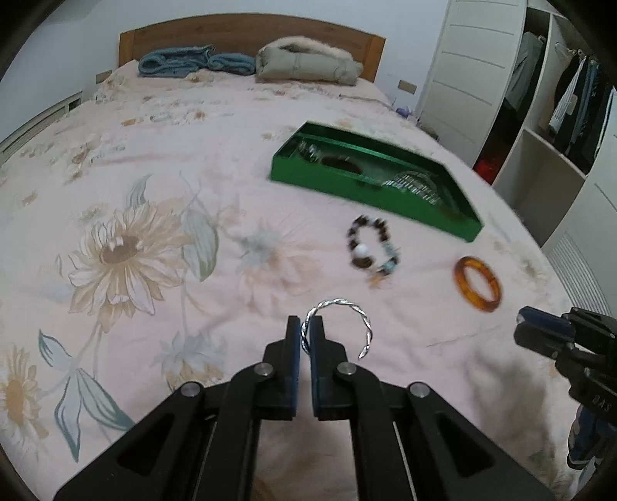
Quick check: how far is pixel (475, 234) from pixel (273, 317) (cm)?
They're about 29.4 centimeters apart.

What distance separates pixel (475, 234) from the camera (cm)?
27.1 centimeters from the camera.

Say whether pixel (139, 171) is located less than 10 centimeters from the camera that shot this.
No.

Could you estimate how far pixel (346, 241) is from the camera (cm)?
Close to 22.8 centimeters.

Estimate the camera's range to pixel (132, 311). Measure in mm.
Looks like 135 millimeters.

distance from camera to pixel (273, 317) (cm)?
16.1 centimeters.

